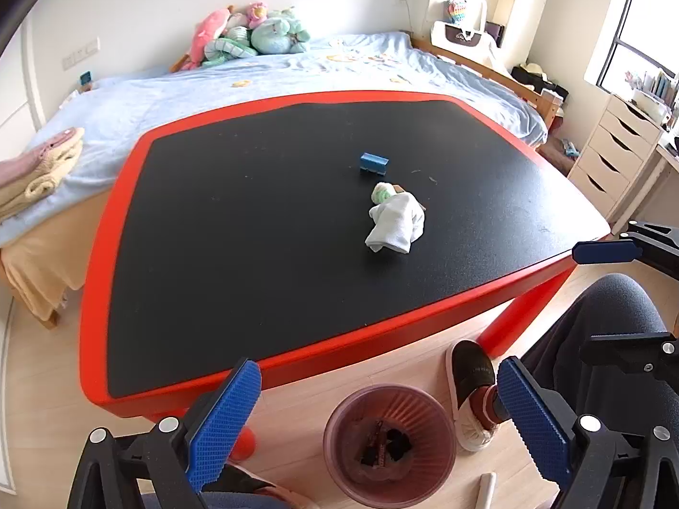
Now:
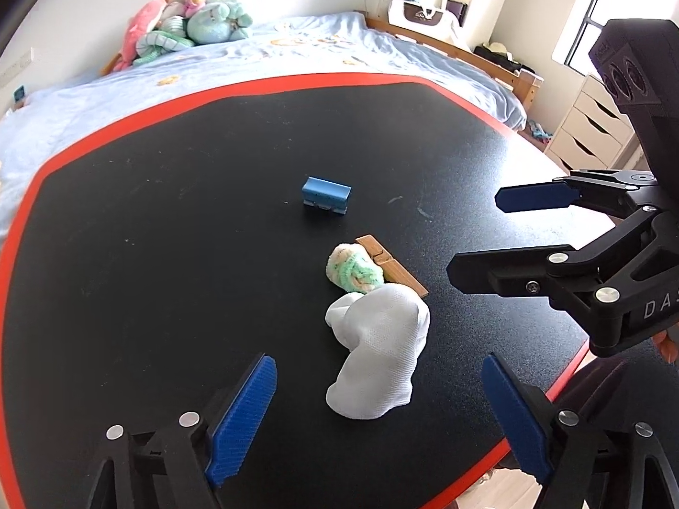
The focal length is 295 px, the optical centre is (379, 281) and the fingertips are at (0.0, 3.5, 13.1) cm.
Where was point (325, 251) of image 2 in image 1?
[371, 191]
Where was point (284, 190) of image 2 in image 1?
[346, 160]
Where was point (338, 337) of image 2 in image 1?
[374, 219]
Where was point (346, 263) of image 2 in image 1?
[382, 191]
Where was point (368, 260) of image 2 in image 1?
[395, 192]
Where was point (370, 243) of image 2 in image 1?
[397, 187]
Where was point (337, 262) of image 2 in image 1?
[377, 191]
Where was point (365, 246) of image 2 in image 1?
[394, 186]
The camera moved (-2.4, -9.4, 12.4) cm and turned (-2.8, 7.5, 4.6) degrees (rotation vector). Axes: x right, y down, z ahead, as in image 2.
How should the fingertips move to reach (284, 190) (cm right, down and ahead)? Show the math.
Same point in image 1: (346, 160)
Lens distortion: too large to triangulate
Estimated depth ≈ 20.9 cm
Right of the camera ≈ -7.2 cm
Down from the camera ≈ -6.9 cm
From the fingertips = (right, down, depth) - fingertips = (-7.2, -6.9, 20.9) - (0.0, 3.5, 13.1) = (-7.2, -10.4, 7.8) cm
Would the fingertips close on that exact spot? no
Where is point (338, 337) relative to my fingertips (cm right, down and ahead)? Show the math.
Same point in image 1: (374, 219)
Lens distortion: small
Without the rotation = (374, 219) rotated by (2.8, -7.5, -4.6) degrees = (329, 205)
Parallax in y = 205 - 337 = -132 px
Pixels from centre = 205 - 281 = -76 px
Depth = (focal length · move down - pixels from centre · move ahead) / parallax = (295 · (-9.4) - (-76) · 12.4) / (-132) = (-2773 - (-942.4)) / (-132) = -1830.6 / (-132) = 13.9 cm
Right of the camera = (x - centre x) · depth / focal length = (338 - 379) · 13.9 / 295 = -1.9 cm
Down from the camera = (y - centre y) · depth / focal length = (337 - 281) · 13.9 / 295 = 2.6 cm
From the fingertips = (right, down, depth) - fingertips = (-1.9, 2.6, 13.9) - (0.0, 3.5, 13.1) = (-1.9, -0.9, 0.8) cm
Would the fingertips close on that exact spot? maybe
